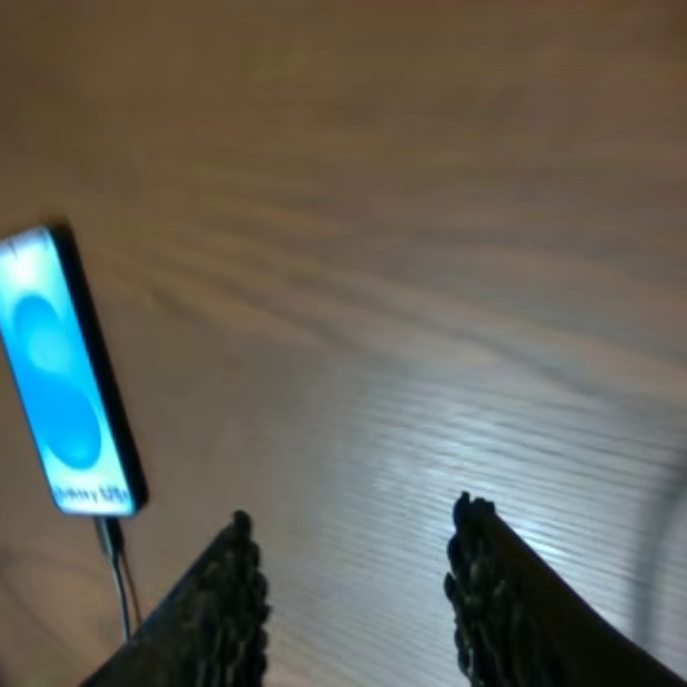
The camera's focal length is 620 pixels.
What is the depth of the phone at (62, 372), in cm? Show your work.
Real span ≈ 16.1 cm
Endpoints: (20, 234), (107, 515)
Span in the image = √((107 − 20)² + (515 − 234)²) = 294 px
Depth = focal length × real span / span in the image = 620 × 16.1 / 294 = 34.0 cm
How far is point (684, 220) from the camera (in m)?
0.19
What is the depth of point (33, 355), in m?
0.35
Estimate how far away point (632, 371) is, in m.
0.21
